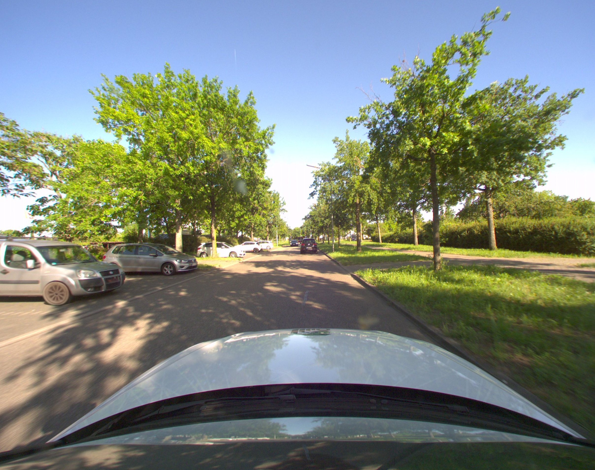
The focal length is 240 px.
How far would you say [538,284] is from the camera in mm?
5512

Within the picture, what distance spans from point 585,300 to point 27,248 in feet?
42.7

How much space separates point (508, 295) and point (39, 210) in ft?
74.2

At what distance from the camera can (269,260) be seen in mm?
17668

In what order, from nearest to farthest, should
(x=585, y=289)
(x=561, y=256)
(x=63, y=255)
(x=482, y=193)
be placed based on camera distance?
(x=585, y=289)
(x=63, y=255)
(x=561, y=256)
(x=482, y=193)

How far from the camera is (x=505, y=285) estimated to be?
5.68 metres

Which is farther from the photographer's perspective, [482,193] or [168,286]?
[482,193]

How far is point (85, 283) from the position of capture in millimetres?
6811

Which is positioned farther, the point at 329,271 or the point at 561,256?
the point at 561,256

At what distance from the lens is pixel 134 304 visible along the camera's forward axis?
6.53 m

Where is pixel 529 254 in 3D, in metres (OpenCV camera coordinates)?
(12.39, 1.04, 12.21)

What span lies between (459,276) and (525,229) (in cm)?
1342

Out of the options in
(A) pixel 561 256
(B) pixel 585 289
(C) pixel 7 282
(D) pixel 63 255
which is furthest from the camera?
(A) pixel 561 256

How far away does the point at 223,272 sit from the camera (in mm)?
12261

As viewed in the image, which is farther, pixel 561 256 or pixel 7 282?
pixel 561 256

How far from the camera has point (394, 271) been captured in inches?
326

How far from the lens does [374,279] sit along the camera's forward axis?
7728mm

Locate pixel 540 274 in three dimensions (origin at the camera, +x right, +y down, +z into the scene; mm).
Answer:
(7206, 1138, 6744)

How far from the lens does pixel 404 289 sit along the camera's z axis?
5538 mm

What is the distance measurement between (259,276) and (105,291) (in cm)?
487

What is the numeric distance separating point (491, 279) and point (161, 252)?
13.2m

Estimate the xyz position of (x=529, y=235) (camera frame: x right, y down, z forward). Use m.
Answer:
(14.96, 0.03, 14.76)

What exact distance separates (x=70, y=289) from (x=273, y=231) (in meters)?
45.4
